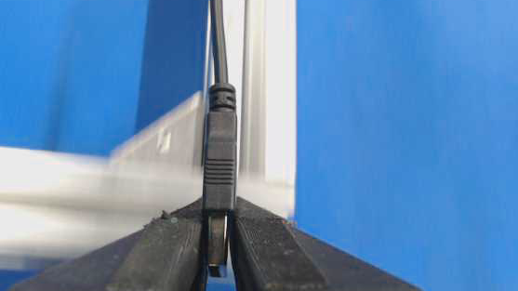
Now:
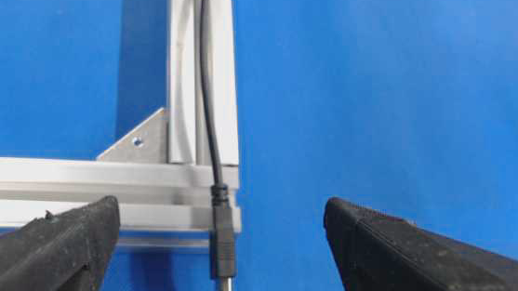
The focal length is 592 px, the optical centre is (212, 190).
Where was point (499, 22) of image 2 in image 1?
out of view
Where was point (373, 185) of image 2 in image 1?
[457, 209]
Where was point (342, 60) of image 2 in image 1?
[425, 44]
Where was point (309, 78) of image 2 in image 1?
[382, 65]
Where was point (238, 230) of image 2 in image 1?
hidden
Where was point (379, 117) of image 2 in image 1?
[468, 121]
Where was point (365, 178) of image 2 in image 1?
[447, 199]
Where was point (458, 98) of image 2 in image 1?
out of view
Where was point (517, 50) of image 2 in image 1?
out of view
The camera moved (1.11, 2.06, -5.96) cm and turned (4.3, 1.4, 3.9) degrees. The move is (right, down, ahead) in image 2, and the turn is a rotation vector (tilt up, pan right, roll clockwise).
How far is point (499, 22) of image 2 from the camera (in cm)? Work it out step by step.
Same point in image 1: out of view, so can't triangulate
Depth by eye ≈ 35.2 cm
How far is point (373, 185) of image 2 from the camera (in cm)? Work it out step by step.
Same point in image 1: (457, 209)
Lens distortion: small
Without the rotation = (457, 209) rotated by (-4.3, -1.4, -3.9) degrees = (443, 237)
Shift in x = 443 − 373 = 70 px
Pixels from centre = 443 − 212 = 231 px
Depth = (focal length × move right − pixels from centre × move ahead) / shift = (592 × 1.11 − 231 × (-5.96)) / 70 = (657.12 − (-1376.76)) / 70 = 2033.88 / 70 = 29.1 cm
